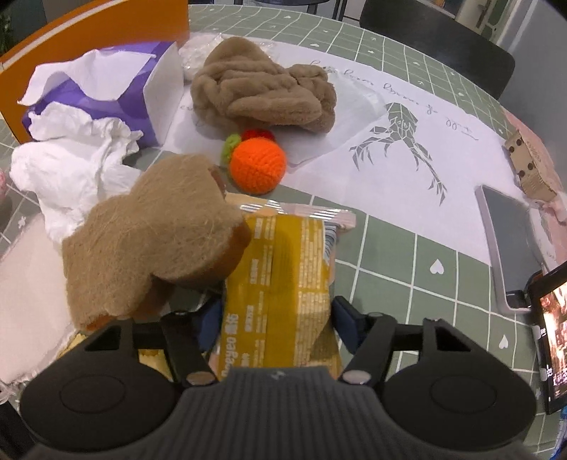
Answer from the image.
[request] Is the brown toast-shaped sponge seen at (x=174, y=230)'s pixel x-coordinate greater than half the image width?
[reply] no
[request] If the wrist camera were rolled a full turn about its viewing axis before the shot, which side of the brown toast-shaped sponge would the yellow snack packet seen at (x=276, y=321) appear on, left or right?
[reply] right
